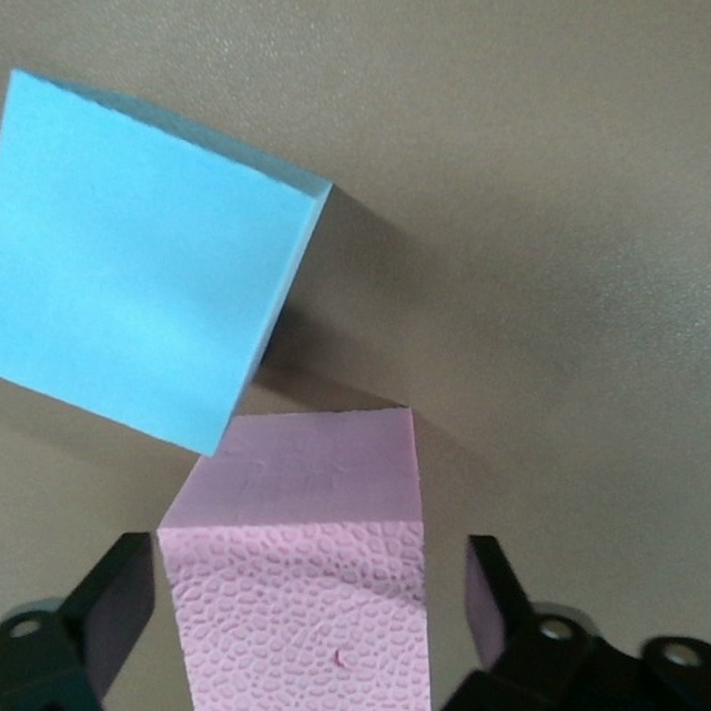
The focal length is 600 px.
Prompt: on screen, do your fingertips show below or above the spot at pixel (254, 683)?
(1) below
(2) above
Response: 2

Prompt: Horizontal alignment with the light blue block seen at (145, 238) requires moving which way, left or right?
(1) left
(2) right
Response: 1

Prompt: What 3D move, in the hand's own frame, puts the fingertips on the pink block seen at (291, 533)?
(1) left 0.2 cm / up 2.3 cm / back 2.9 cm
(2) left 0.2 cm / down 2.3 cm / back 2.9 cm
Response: 1

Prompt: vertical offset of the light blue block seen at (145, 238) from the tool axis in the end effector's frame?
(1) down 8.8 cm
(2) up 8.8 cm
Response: 2

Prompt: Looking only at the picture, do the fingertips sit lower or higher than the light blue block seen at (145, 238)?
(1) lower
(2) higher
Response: 1

